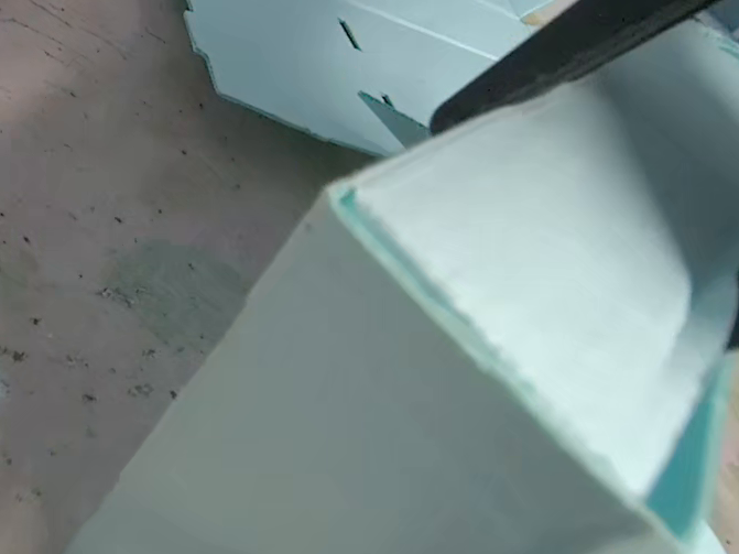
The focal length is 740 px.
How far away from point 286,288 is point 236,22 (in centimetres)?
20.0

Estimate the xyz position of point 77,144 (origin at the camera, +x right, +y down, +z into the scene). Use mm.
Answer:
(-81, -34, 192)

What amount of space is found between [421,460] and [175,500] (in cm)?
4.5

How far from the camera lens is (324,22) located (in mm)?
305

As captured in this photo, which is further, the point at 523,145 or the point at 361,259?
the point at 523,145

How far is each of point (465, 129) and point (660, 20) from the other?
3.1cm

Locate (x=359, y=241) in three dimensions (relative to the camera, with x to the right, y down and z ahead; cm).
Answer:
(-0.2, -0.3, 8.0)

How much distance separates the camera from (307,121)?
0.831 feet

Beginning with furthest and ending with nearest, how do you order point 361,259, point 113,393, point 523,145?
1. point 113,393
2. point 523,145
3. point 361,259

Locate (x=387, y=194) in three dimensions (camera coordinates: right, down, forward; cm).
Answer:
(0.1, -0.8, 8.4)

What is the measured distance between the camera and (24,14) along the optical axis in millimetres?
202

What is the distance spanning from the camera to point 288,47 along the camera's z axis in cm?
27.7

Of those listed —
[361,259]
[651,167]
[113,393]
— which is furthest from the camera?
[113,393]

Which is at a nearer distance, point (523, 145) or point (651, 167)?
point (523, 145)

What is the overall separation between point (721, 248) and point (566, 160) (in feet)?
0.092

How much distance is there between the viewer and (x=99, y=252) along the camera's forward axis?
0.593 ft

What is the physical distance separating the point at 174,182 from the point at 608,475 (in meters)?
0.158

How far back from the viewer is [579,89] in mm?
132

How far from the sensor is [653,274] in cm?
10.9

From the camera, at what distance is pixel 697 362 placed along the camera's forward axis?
0.102 m

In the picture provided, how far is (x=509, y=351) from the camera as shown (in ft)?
0.267

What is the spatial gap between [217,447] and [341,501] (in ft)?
0.062
